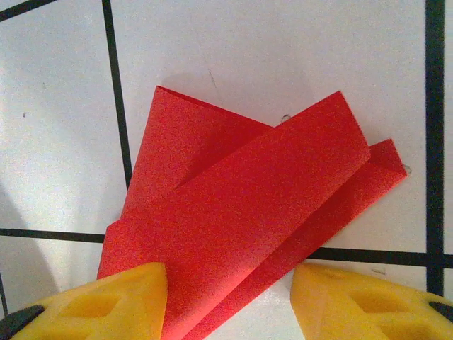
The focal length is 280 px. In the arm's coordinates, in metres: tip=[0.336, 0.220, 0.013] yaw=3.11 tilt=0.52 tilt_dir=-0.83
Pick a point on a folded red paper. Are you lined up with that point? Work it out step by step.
Folded red paper: pixel (241, 212)
Where the gripper would land: (232, 276)
Gap right in the picture ≈ 0.007 m
Gap up in the picture ≈ 0.024 m
Picture right, in the arm's axes = (cos(yaw), sin(yaw)) = (cos(3.11), sin(3.11)) = (-1.000, 0.032)
Picture up, in the arm's axes = (-sin(yaw), cos(yaw)) = (-0.032, -1.000)
Move = gap right · picture right + gap up · picture up = 0.007 · (-1.000, 0.032) + 0.024 · (-0.032, -1.000) = (-0.008, -0.024) m
New position = tip + move = (0.336, 0.220) + (-0.008, -0.024) = (0.328, 0.196) m
Length of the move = √((-0.008)² + (-0.024)²) = 0.025 m
Lined up (within 0.02 m)? 0.025 ≥ 0.02, so no
